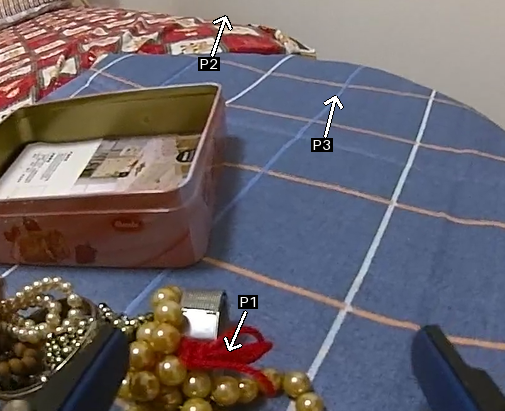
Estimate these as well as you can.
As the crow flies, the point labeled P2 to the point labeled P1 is 225.6 centimeters.
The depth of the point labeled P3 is 37.3 centimeters.
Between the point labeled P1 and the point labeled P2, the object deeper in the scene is the point labeled P2.
